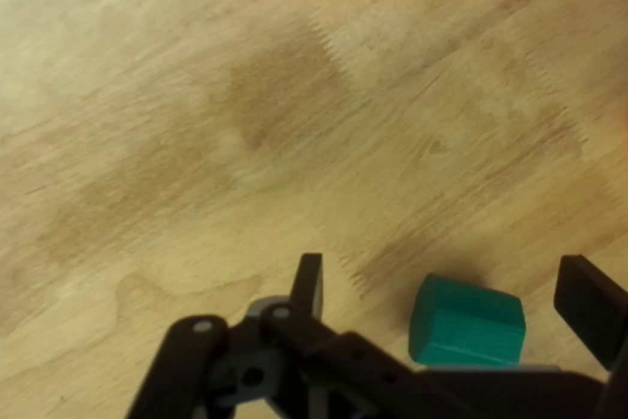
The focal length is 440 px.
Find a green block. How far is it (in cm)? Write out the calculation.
Pixel: (469, 324)
Endpoints: (410, 318), (525, 333)
Size in pixels = sqrt((525 - 410)**2 + (333 - 318)**2) = 116 px
Actual size ~ 5.0 cm
Distance = focal length * actual size / size in pixels = 440 * 5.0 / 116 = 19.0 cm
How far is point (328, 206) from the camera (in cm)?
20.7
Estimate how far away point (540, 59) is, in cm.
21.5
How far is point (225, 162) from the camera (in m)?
0.203
